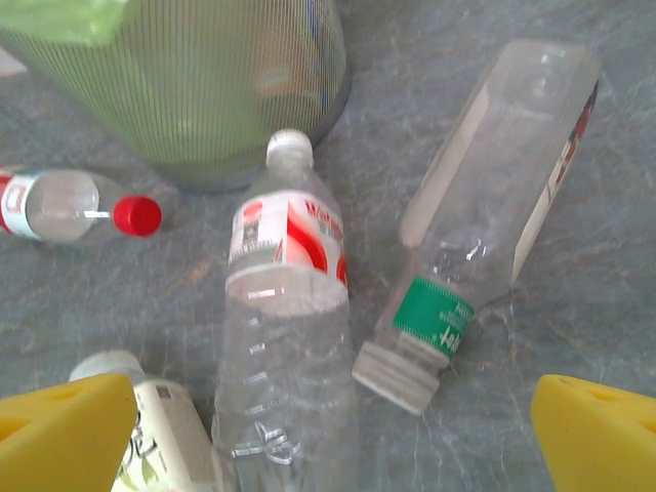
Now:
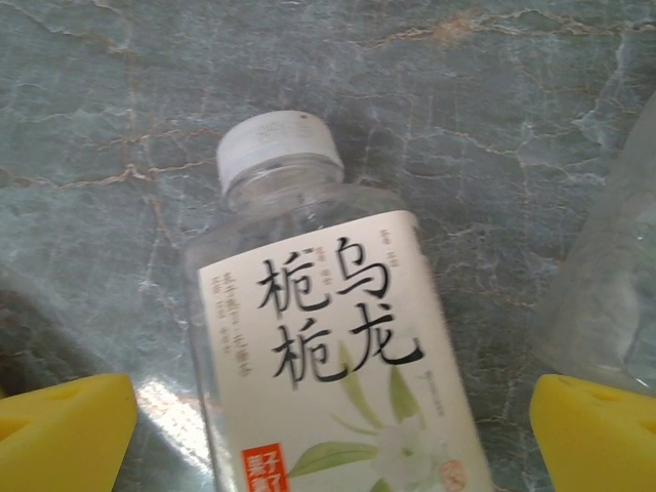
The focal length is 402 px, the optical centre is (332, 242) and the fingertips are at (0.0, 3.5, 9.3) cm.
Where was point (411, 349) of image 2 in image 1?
[151, 444]
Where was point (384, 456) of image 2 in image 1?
out of view
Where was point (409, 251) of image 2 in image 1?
[149, 400]
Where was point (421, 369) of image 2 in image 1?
[156, 452]
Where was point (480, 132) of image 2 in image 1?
[218, 319]
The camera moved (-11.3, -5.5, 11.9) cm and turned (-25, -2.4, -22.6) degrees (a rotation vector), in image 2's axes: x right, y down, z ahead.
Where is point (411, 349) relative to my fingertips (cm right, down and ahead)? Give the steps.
Match in image 1: (151, 444)
Lens distortion: small
With the camera's turn undone = (151, 444) rotated by (25, 2.4, 22.6) degrees = (158, 185)
Disparity in x = 158 − 411 = -253 px
Pixels from centre = 158 − 332 = -174 px
Depth = (focal length × move right − pixels from centre × move ahead) / disparity = (402 × (-11.3) − (-174) × 11.9) / (-253) = (-4542.6 − (-2070.6)) / (-253) = -2472 / (-253) = 9.8 cm
Right of the camera = (x − centre x) × depth / focal length = (411 − 332) × 9.8 / 402 = 1.9 cm
Down from the camera = (y − centre y) × depth / focal length = (349 − 242) × 9.8 / 402 = 2.6 cm
Offset = (right, down, depth) − fingertips = (1.9, 2.6, 9.8) − (0.0, 3.5, 9.3) = (1.9, -0.9, 0.5) cm
Between the fingers? maybe
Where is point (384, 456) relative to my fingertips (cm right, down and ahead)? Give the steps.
Match in image 1: out of view, so can't triangulate
Depth ≈ 9.0 cm
Right of the camera = (x − centre x) × depth / focal length = (384 − 332) × 9.0 / 402 = 1.2 cm
Down from the camera = (y − centre y) × depth / focal length = (456 − 242) × 9.0 / 402 = 4.8 cm
Offset = (right, down, depth) − fingertips = (1.2, 4.8, 9.0) − (0.0, 3.5, 9.3) = (1.2, 1.3, -0.3) cm
Between the fingers? maybe
